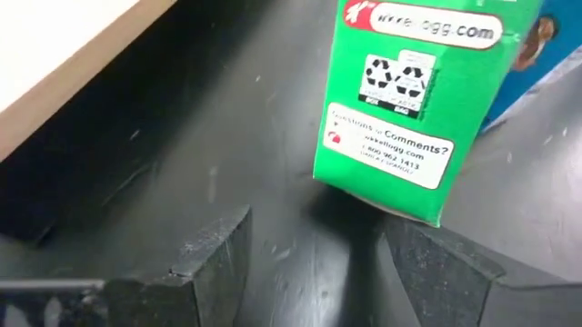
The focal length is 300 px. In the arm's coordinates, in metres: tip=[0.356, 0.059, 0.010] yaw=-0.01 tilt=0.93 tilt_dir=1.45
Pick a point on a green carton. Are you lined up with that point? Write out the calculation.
Green carton: at (399, 100)
Going straight down, the gripper lands at: (311, 232)
Offset right in the picture ≈ 0.013 m
Offset up in the picture ≈ 0.015 m
Picture right, in the arm's axes = (cos(yaw), sin(yaw)) = (cos(-0.01), sin(-0.01)) = (1.000, -0.010)
Picture up, in the arm's axes = (-sin(yaw), cos(yaw)) = (0.010, 1.000)
Move = offset right * picture right + offset up * picture up = 0.013 * (1.000, -0.010) + 0.015 * (0.010, 1.000) = (0.013, 0.015) m
Goal = tip + move = (0.356, 0.059) + (0.013, 0.015) = (0.369, 0.074) m
Length of the move = sqrt(0.013^2 + 0.015^2) = 0.01985 m
Lined up (within 0.02 m)? 0.01985 < 0.02, so yes
